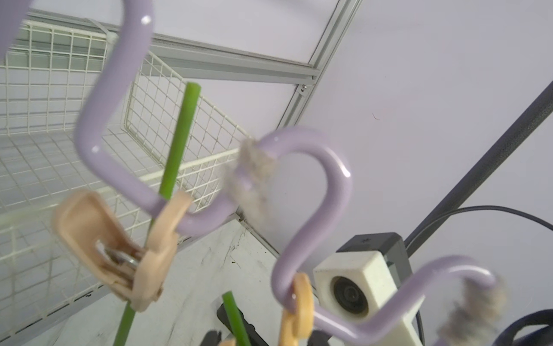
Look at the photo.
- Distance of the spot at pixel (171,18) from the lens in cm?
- 30.5cm.
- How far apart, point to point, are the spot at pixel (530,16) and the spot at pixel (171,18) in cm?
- 52.7cm.
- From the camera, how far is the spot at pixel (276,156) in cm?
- 7.4cm.
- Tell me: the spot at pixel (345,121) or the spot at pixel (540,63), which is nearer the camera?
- The spot at pixel (540,63).
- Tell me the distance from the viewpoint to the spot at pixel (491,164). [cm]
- 28.2cm.
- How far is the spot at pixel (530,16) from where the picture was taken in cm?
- 46.3cm.
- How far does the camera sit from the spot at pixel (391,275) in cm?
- 14.1cm.
